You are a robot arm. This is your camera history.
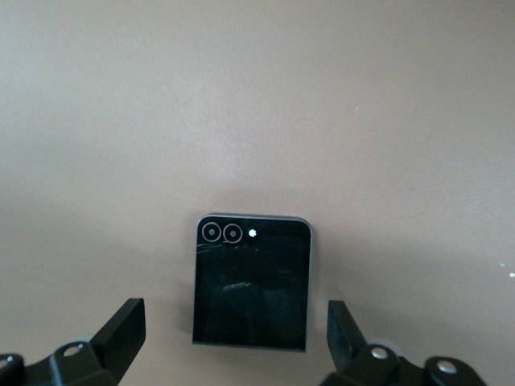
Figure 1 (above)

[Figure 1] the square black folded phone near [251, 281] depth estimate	19.7 centimetres
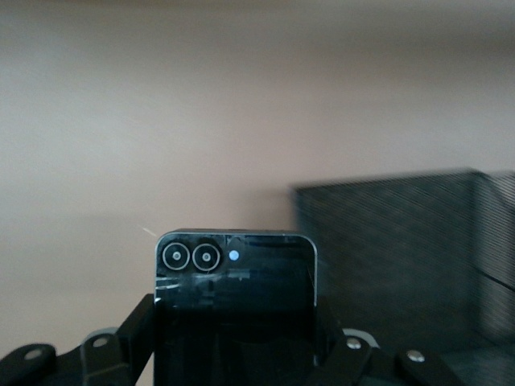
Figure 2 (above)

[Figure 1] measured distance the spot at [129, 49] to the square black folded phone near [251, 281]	17.7 centimetres
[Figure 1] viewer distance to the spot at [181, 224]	21.2 centimetres
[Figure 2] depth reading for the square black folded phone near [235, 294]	14.4 centimetres
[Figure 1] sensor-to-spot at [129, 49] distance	21.2 centimetres
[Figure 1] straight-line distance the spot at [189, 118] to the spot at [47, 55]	11.2 centimetres
